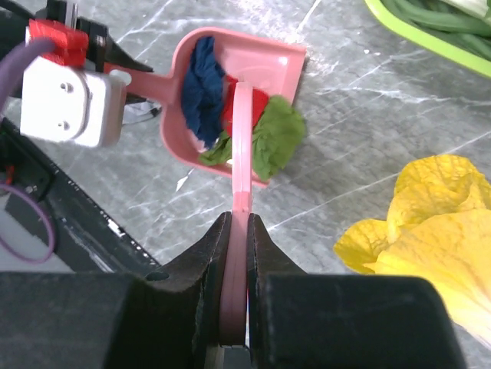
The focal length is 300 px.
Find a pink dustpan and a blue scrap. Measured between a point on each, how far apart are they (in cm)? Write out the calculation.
Pink dustpan: at (265, 64), depth ≈ 31.6 cm
Blue scrap: at (202, 94), depth ≈ 30.8 cm
Difference in the image plane ≈ 7.3 cm
Depth difference = 31.6 - 30.8 = 0.8 cm
Total distance = sqrt(difference in the image plane^2 + depth difference^2) = sqrt(7.3^2 + 0.8^2) = 7.3 cm
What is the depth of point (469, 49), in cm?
24.2
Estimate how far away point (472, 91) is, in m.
0.279
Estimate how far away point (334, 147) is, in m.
0.323
